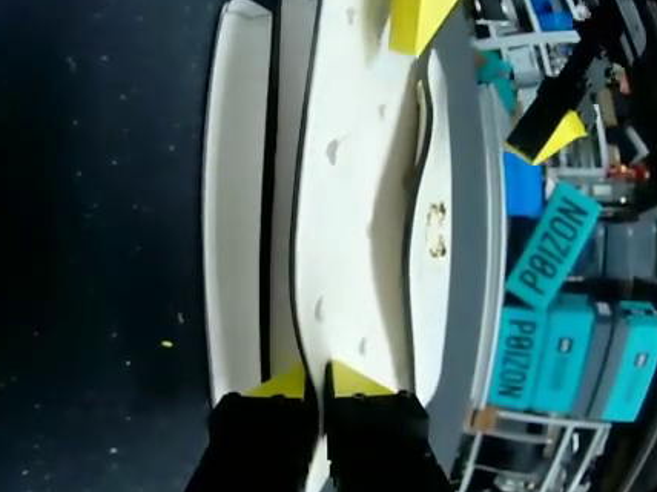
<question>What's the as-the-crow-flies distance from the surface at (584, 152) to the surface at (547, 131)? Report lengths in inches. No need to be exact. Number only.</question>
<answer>108</answer>
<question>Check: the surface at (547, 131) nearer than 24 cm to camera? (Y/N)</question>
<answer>Y</answer>
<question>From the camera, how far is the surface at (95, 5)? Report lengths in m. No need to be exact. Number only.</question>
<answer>0.06</answer>
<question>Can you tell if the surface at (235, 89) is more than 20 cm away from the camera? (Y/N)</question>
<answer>N</answer>
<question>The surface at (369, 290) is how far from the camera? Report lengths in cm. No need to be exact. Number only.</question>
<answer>12</answer>
